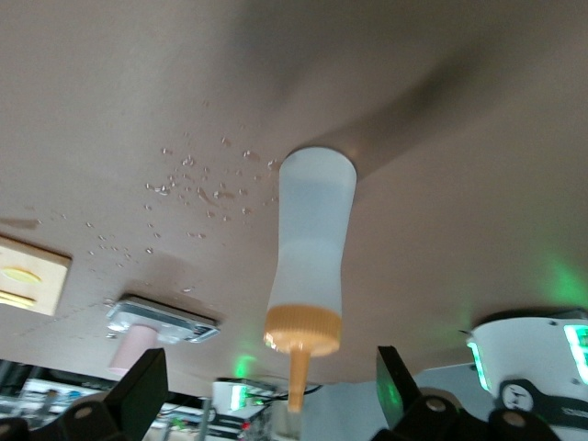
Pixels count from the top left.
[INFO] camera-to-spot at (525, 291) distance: 48.4 centimetres
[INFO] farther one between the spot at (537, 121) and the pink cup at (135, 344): the pink cup at (135, 344)
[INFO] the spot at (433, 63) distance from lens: 23.2 centimetres
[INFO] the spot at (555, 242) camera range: 38.1 centimetres
